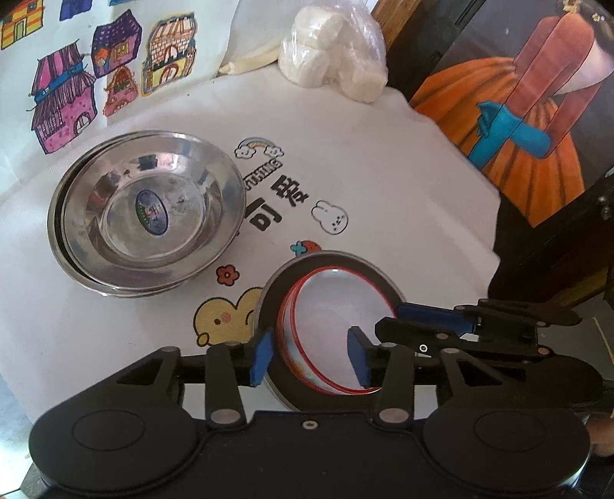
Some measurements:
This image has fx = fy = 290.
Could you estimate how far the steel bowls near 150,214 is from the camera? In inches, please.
8.3 in
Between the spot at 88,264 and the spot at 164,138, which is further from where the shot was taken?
the spot at 164,138
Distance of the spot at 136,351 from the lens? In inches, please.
6.8 in
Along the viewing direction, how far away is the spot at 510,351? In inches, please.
4.5 in
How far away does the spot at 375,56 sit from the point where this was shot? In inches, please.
14.4 in
